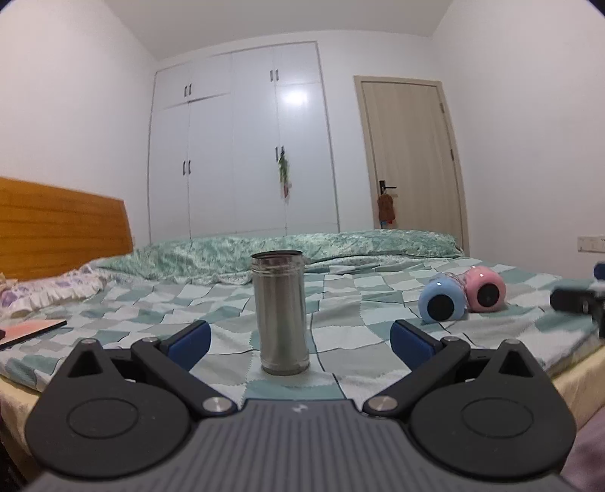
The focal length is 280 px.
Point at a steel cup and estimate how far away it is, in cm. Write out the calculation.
Position in the image: (281, 312)
Edges: (256, 315), (306, 311)
Size in pixels = sqrt((306 - 256)^2 + (315 - 311)^2) = 50 px
Real size ≈ 5.9 cm
Depth = focal length * real size / size in pixels = 280 * 5.9 / 50 = 33.0 cm
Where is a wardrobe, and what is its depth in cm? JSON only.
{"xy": [242, 144], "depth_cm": 234.1}
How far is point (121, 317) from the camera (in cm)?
61.6
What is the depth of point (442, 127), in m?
2.302
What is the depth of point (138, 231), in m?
2.196
